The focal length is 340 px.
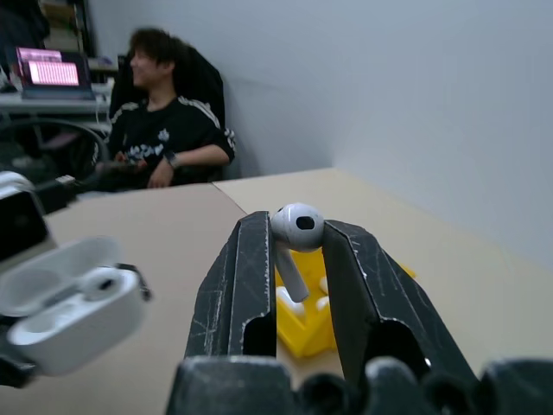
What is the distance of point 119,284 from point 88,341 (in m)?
0.03

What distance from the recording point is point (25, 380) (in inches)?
5.62

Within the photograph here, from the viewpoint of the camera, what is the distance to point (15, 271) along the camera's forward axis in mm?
144

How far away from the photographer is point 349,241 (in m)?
0.08

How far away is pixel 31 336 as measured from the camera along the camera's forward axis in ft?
0.44

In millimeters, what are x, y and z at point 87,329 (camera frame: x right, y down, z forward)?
(-79, 53, 144)

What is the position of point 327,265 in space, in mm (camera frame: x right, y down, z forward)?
(15, 16, 93)

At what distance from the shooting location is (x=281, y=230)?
9.6 centimetres

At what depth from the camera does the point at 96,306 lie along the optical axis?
5.77 inches

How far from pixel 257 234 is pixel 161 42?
135.9cm

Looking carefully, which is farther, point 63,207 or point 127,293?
point 63,207

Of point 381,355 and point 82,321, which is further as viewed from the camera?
point 82,321

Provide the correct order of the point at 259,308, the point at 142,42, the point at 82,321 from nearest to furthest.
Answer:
the point at 259,308 → the point at 82,321 → the point at 142,42

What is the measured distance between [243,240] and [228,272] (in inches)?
0.43

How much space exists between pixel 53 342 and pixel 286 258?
0.335 feet

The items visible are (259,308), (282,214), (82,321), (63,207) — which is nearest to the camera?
(259,308)

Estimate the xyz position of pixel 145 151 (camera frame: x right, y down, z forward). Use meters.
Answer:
(-0.493, -0.211, 1.320)

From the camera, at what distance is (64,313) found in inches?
5.63

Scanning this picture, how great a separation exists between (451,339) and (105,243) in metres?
0.15

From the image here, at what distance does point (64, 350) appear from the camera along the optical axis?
0.456 feet

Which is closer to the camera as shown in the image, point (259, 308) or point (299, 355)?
point (259, 308)

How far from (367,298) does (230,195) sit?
2.331 ft

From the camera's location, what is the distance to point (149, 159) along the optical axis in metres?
1.32
